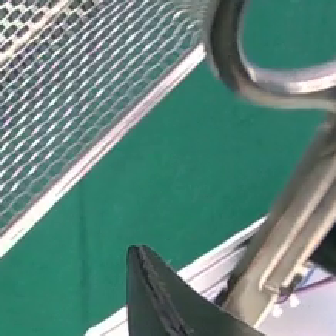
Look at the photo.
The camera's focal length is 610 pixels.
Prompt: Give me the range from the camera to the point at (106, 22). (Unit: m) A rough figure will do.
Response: 0.28 meters

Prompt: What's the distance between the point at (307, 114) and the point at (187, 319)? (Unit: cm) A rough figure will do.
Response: 43 centimeters

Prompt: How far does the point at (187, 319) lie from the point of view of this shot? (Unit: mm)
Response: 96 millimeters

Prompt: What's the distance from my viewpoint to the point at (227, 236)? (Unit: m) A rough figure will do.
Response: 0.51 meters

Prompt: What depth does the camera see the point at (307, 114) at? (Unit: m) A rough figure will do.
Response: 0.51 meters

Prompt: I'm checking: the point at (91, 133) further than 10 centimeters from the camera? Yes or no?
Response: yes

